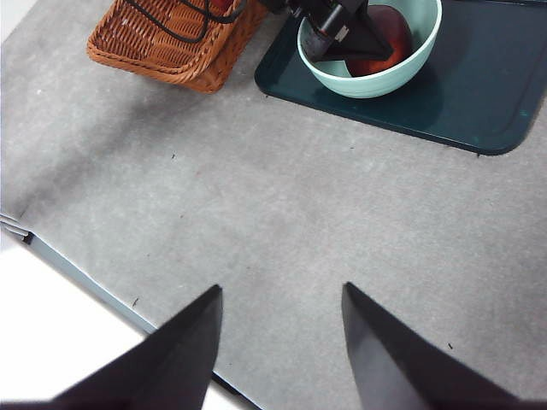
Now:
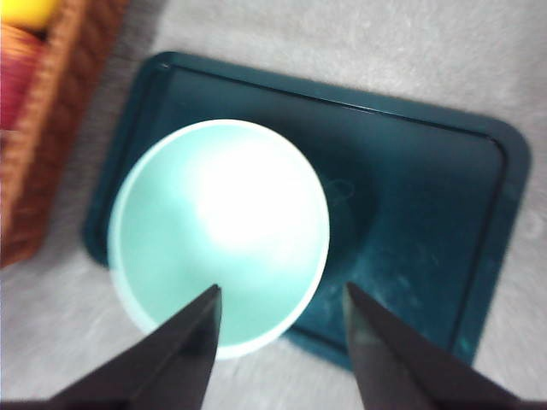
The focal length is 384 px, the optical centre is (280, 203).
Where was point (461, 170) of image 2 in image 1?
[528, 23]
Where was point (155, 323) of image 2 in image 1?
[319, 72]
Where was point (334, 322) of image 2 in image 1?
[429, 111]
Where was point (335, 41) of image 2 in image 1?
out of view
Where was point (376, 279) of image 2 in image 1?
[463, 85]
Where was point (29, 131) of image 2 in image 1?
out of view
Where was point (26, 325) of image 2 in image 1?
[202, 130]
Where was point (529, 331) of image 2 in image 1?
out of view
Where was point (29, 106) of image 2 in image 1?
out of view
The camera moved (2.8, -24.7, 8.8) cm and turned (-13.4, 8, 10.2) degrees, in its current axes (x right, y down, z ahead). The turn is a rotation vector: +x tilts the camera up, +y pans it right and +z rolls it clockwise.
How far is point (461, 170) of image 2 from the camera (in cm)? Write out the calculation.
Match in image 1: (528, 23)
Lens distortion: small
Without the rotation = (528, 23) rotated by (13.4, -8, -10.2) degrees = (445, -125)
Parallax in y = -125 - 170 = -295 px
Pixels from centre = -125 - 203 = -328 px
Depth = (focal length * move down - pixels from centre * move ahead) / parallax = (384 * (-24.7) - (-328) * 8.8) / (-295) = (-9484.8 - (-2886.4)) / (-295) = -6598.4 / (-295) = 22.4 cm
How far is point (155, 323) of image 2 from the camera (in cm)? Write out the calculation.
Match in image 1: (319, 72)
Lens distortion: small
Without the rotation = (319, 72) rotated by (13.4, -8, -10.2) degrees = (231, -39)
Parallax in y = -39 - 323 = -362 px
Pixels from centre = -39 - 203 = -242 px
Depth = (focal length * move down - pixels from centre * move ahead) / parallax = (384 * (-24.7) - (-242) * 8.8) / (-362) = (-9484.8 - (-2129.6)) / (-362) = -7355.2 / (-362) = 20.3 cm
